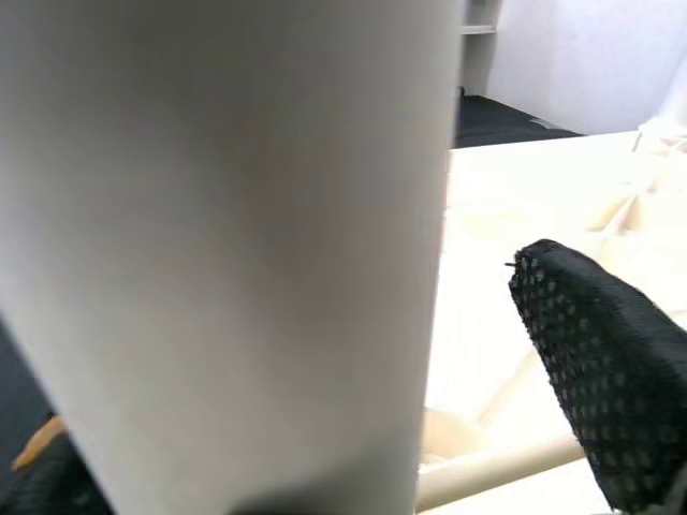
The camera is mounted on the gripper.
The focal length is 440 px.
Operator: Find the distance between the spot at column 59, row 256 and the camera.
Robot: 7.6 cm.
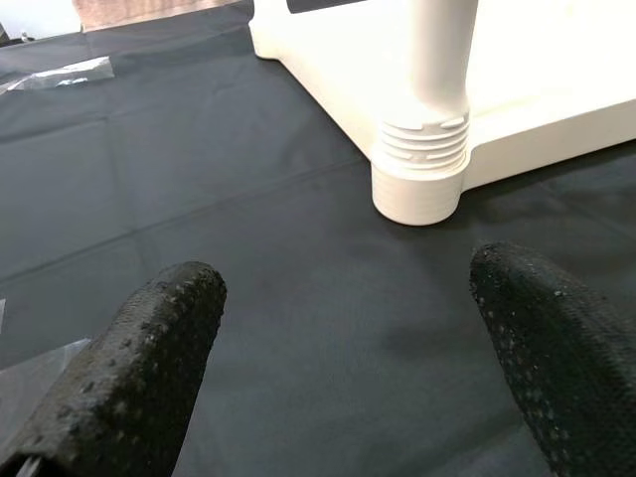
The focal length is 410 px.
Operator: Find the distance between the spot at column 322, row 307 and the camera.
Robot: 21.0 cm.
